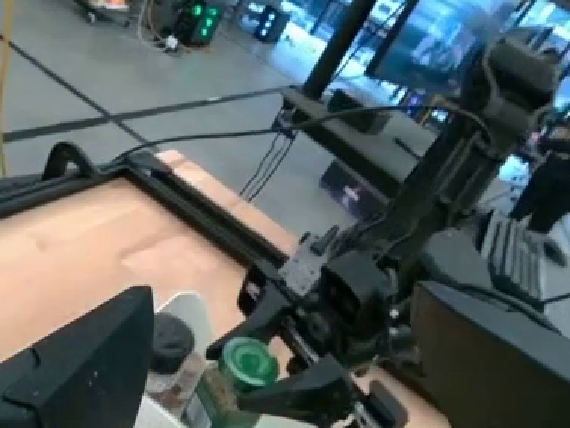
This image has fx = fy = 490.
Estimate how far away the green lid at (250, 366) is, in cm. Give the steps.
Actual size ≈ 4.1 cm
Endpoints: (229, 340), (265, 384)
Apparent size = √((265 - 229)² + (384 - 340)²) = 57 px
Depth = focal length × actual size / apparent size = 490 × 4.1 / 57 = 35.2 cm
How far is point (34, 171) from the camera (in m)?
2.183
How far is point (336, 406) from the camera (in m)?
0.356
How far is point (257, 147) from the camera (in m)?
3.630
